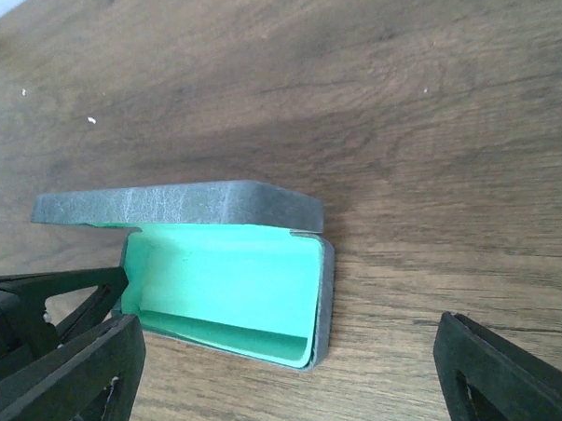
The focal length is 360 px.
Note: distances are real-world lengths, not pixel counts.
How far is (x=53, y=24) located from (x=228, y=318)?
46.4 centimetres

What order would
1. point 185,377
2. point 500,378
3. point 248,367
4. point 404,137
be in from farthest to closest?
point 185,377, point 248,367, point 404,137, point 500,378

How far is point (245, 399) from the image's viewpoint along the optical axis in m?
0.21

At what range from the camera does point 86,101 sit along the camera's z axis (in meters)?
0.37

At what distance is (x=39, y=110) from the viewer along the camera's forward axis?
0.43 metres

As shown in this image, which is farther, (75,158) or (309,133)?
(75,158)

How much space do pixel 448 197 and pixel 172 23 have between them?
0.28m

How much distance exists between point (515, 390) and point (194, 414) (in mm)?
206

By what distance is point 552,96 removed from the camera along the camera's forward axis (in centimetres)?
15.8

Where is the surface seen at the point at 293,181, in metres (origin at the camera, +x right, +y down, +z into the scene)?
(0.007, -0.018, 0.221)

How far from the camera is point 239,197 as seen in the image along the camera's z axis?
13.8cm

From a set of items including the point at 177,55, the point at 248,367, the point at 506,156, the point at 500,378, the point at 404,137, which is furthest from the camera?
the point at 177,55

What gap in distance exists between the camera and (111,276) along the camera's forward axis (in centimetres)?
24.9

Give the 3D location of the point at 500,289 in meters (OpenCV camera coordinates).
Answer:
(0.094, 0.034, 0.154)

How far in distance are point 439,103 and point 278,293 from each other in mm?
134

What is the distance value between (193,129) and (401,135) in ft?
0.52

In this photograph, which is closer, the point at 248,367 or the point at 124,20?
the point at 248,367

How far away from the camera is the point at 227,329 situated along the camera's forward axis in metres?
0.22

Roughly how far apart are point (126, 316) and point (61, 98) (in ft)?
1.32

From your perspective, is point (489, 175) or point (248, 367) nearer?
point (489, 175)

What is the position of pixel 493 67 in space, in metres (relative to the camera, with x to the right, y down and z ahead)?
(0.103, -0.070, 0.173)

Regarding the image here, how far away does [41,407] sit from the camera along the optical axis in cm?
6.2

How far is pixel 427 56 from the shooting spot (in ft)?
0.63
